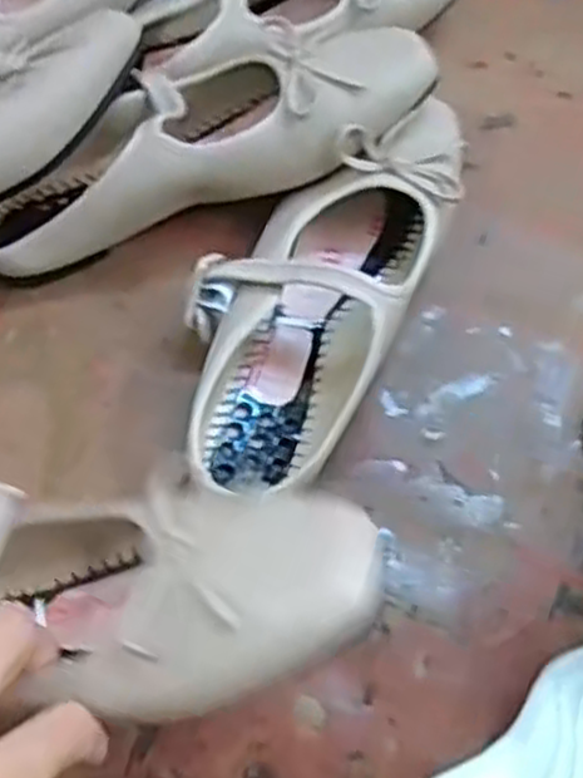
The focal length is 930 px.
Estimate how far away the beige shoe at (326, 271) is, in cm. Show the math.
Edges: (428, 96), (231, 492)
Physical span parallel to the image plane ≈ 21.8 cm
Apparent span = √((428 − 231)² + (492 − 96)²) = 442 px
Depth = focal length × physical span / apparent span = 930 × 21.8 / 442 = 45.9 cm
